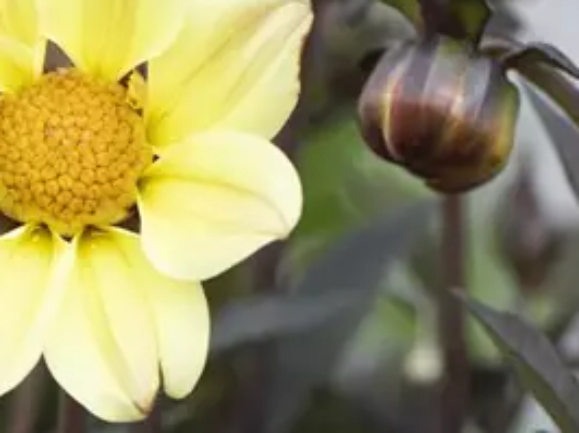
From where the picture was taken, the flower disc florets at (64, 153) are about 0.43 m away.
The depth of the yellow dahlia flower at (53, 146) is 0.43 m.
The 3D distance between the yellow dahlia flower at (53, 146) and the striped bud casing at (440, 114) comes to 0.06 m.
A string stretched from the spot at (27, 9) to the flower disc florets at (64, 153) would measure 0.02 m.
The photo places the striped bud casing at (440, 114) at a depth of 0.43 m.
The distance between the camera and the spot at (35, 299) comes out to 0.43 m.
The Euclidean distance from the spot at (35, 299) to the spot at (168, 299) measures 0.02 m.
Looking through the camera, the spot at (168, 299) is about 0.42 m away.
